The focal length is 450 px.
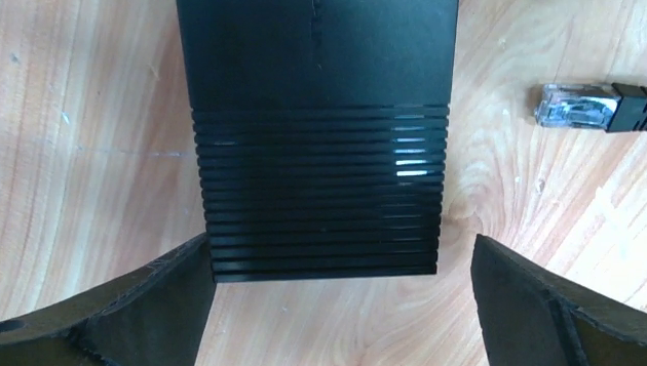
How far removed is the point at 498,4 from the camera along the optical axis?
4.98 inches

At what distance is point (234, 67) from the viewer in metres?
0.11

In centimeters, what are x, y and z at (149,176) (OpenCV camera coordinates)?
(-5.5, -0.2, 14.5)

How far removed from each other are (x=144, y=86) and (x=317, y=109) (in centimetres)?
5.7

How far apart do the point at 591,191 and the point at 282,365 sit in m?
0.13

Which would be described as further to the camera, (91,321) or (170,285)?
(170,285)

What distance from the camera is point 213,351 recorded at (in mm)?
172

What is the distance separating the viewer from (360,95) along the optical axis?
10.9 centimetres

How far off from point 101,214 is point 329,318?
88mm

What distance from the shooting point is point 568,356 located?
0.270 ft

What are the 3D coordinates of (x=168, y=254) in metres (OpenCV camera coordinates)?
(-0.041, 0.019, 0.121)

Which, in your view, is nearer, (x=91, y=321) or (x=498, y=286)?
(x=91, y=321)

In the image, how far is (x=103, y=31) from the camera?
12.8 cm

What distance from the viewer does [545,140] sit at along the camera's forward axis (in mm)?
142

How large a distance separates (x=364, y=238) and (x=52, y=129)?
0.328ft

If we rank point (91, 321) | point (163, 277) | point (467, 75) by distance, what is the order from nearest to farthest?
point (91, 321) < point (163, 277) < point (467, 75)

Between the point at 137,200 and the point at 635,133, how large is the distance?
0.17 meters

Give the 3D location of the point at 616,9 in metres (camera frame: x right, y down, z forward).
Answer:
(0.087, -0.052, 0.127)

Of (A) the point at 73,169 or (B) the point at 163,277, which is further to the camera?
(A) the point at 73,169

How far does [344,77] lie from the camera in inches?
4.24

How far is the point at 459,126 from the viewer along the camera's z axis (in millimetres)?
140

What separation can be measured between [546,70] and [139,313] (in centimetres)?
13.0

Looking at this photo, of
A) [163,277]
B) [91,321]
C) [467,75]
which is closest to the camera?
[91,321]
